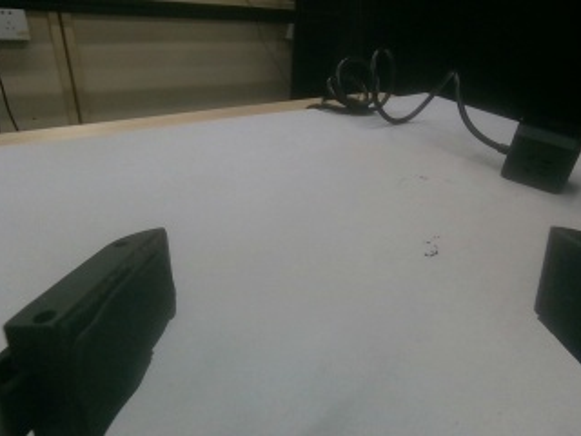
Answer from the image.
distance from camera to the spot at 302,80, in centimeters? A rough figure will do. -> I'd say 145 centimeters.
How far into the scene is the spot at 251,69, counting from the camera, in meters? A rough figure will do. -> 1.60 meters.
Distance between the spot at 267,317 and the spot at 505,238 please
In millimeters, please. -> Somewhere around 197 millimeters.
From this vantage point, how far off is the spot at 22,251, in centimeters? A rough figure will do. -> 23 centimeters from the camera.
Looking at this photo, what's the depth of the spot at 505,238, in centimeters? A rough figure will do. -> Looks like 29 centimeters.
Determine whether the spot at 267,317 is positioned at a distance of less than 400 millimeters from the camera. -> yes
